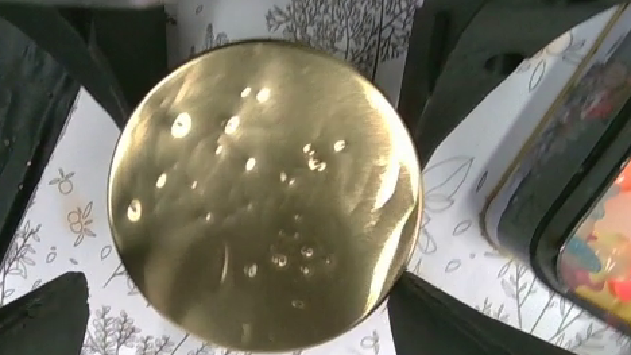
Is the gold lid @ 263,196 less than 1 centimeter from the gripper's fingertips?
No

